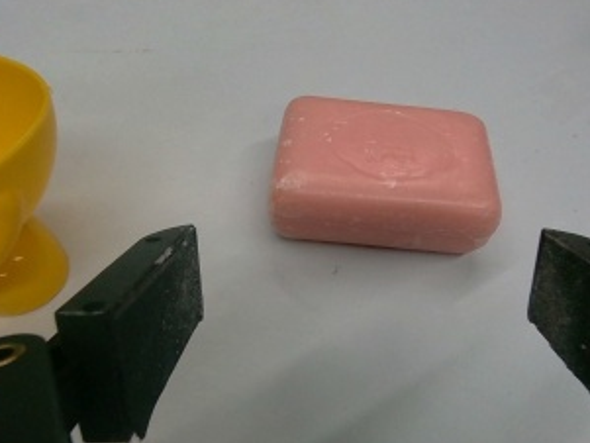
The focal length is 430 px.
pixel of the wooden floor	Not in this picture.
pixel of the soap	387,173
